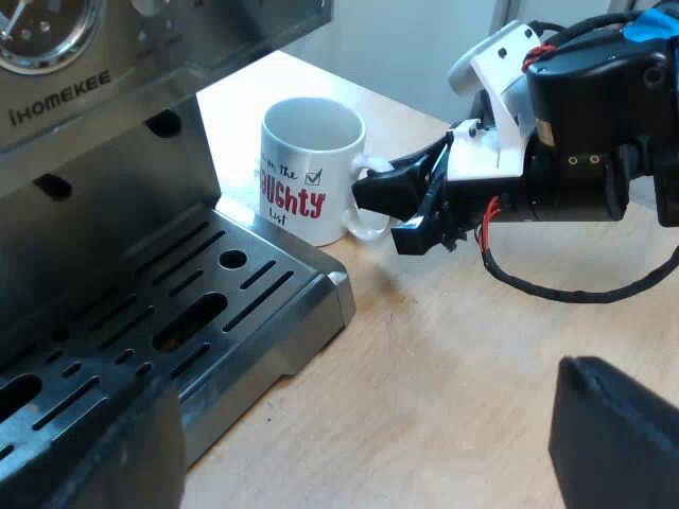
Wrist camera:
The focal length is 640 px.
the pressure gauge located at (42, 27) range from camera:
7.8 inches
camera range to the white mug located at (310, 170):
18.1 inches
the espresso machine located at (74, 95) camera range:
8.6 inches
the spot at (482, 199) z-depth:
16.1 inches
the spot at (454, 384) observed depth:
17.5 inches
